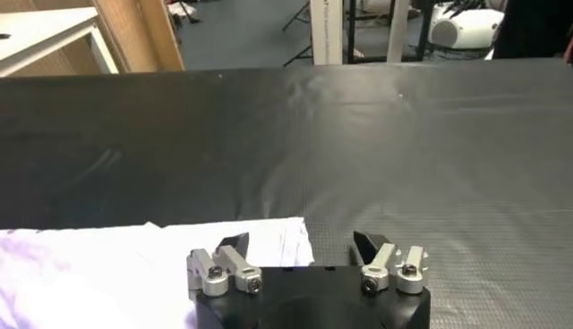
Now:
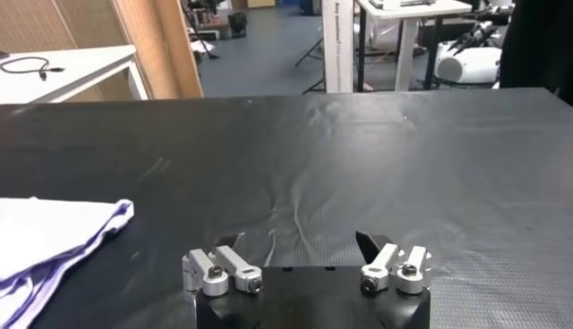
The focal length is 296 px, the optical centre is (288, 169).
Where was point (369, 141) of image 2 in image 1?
[357, 125]
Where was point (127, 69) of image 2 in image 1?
[89, 36]
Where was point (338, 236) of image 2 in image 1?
[318, 251]
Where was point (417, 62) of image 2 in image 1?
[411, 26]
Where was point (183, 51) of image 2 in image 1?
[158, 14]
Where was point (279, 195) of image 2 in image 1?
[249, 196]
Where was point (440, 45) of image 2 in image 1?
[436, 7]
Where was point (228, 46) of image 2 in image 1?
[210, 8]
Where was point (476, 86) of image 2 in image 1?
[470, 52]
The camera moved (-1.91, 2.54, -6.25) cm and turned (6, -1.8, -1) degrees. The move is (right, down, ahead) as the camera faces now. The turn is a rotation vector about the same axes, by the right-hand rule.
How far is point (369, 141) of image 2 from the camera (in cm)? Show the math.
Same point in image 1: (357, 125)
Lens distortion: small
Corrected for the turn = (357, 125) rotated by (-6, 1.8, 1) degrees = (367, 157)
Parallax in y = 157 − 141 = 16 px
Pixels from centre = 157 − 169 = -12 px
Depth = (focal length × move down − pixels from centre × move ahead) / parallax = (296 × 2.54 − (-12) × (-6.25)) / 16 = (751.84 − 75) / 16 = 676.84 / 16 = 42.3 cm
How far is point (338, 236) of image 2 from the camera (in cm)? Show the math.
Same point in image 1: (318, 251)
Lens distortion: small
Corrected for the turn = (318, 251) rotated by (-6, 1.8, 1) degrees = (327, 287)
Parallax in y = 287 − 236 = 51 px
Pixels from centre = 287 − 169 = 118 px
Depth = (focal length × move down − pixels from centre × move ahead) / parallax = (296 × 2.54 − 118 × (-6.25)) / 51 = (751.84 − (-737.5)) / 51 = 1489.34 / 51 = 29.2 cm
